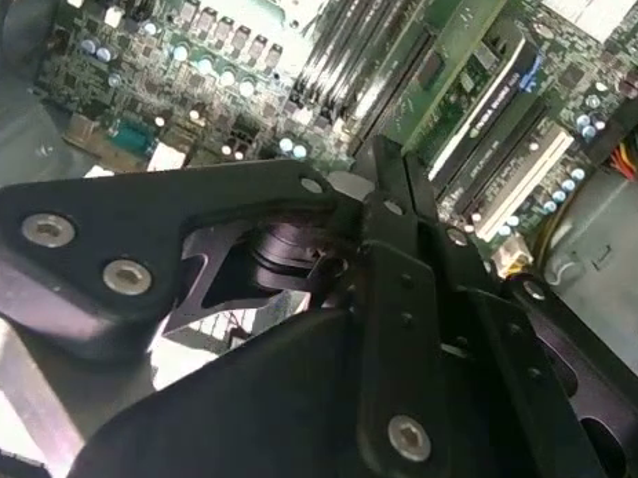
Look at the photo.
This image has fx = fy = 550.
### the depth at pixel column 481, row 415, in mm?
82 mm.

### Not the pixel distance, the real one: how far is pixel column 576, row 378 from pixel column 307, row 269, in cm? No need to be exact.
6 cm.

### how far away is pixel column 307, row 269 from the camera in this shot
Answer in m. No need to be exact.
0.12 m.

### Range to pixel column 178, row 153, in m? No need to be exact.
0.32 m.

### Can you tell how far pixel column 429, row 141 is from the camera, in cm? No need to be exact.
28 cm.

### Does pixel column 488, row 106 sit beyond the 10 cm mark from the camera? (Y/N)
Y.

